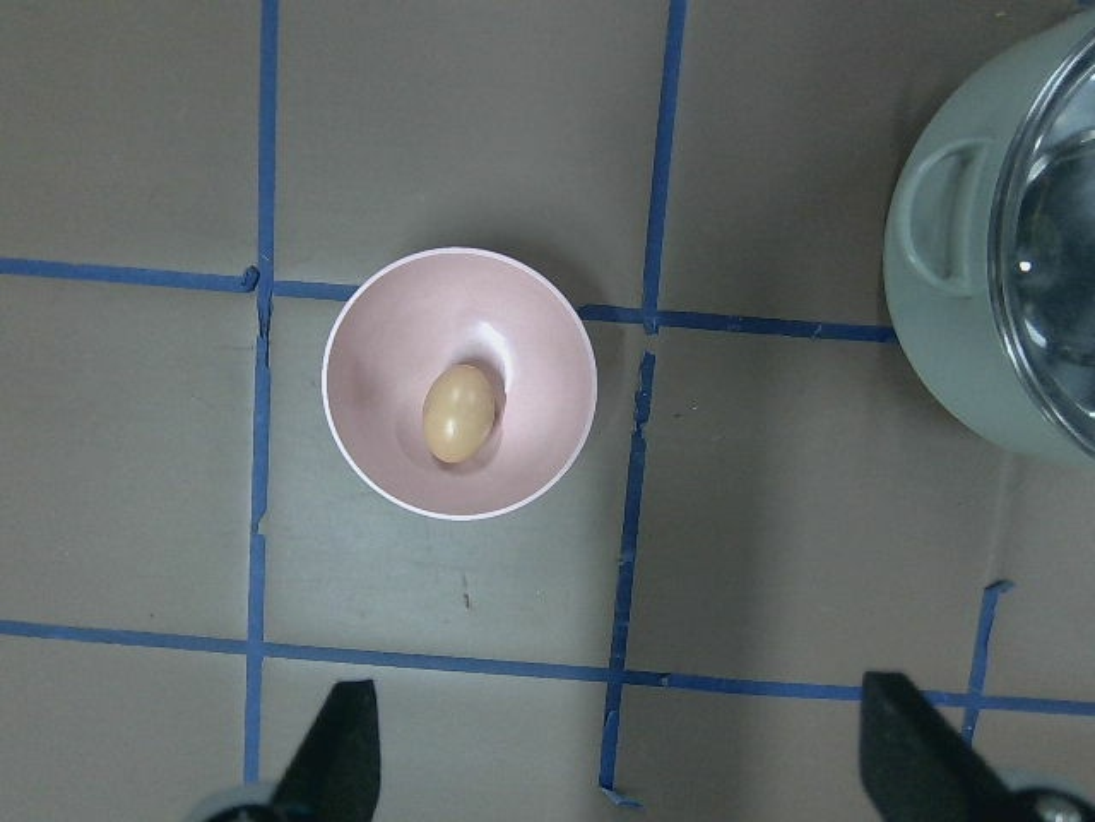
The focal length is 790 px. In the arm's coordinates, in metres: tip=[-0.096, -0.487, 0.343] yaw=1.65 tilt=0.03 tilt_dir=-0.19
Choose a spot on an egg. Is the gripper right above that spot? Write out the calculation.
Egg: pixel (457, 410)
Going straight down, the gripper lands at: (579, 448)
Offset right in the image ≈ -0.070 m
Offset up in the image ≈ 0.018 m
Image right, in the arm's axes = (cos(yaw), sin(yaw)) = (cos(1.65), sin(1.65)) = (-0.079, 0.997)
Image up, in the arm's axes = (-sin(yaw), cos(yaw)) = (-0.997, -0.079)
Move = offset right · image right + offset up · image up = -0.070 · (-0.079, 0.997) + 0.018 · (-0.997, -0.079) = (-0.012, -0.071) m
Target = tip + move = (-0.096, -0.487) + (-0.012, -0.071) = (-0.108, -0.558) m
Distance to move = √((-0.012)² + (-0.071)²) = 0.072 m
Lined up (within 0.02 m)? 0.072 ≥ 0.02, so no
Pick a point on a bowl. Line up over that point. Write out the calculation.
Bowl: pixel (442, 309)
Going straight down, the gripper lands at: (579, 448)
Offset right in the image ≈ -0.081 m
Offset up in the image ≈ 0.076 m
Image right, in the arm's axes = (cos(yaw), sin(yaw)) = (cos(1.65), sin(1.65)) = (-0.079, 0.997)
Image up, in the arm's axes = (-sin(yaw), cos(yaw)) = (-0.997, -0.079)
Move = offset right · image right + offset up · image up = -0.081 · (-0.079, 0.997) + 0.076 · (-0.997, -0.079) = (-0.069, -0.087) m
Target = tip + move = (-0.096, -0.487) + (-0.069, -0.087) = (-0.165, -0.574) m
Distance to move = √((-0.069)² + (-0.087)²) = 0.111 m
Lined up to begin with (within 0.02 m)? 0.111 ≥ 0.02, so no
